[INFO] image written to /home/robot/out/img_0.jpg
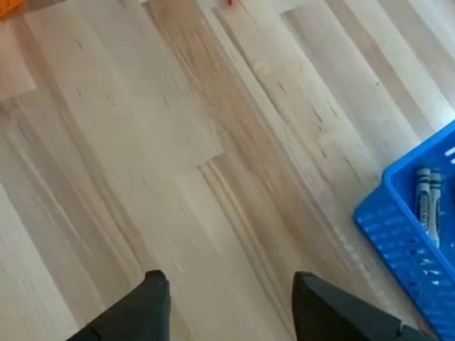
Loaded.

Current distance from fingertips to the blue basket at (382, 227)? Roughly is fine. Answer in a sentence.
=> Distance from the claw tips to the blue basket at (382, 227) is estimated at 17 cm.
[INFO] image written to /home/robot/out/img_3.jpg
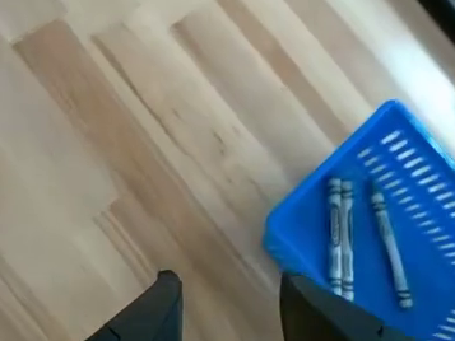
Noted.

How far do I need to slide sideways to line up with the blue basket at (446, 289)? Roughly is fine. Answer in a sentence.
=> Taken left-right from the claw, the blue basket at (446, 289) is located 16 cm to the right.
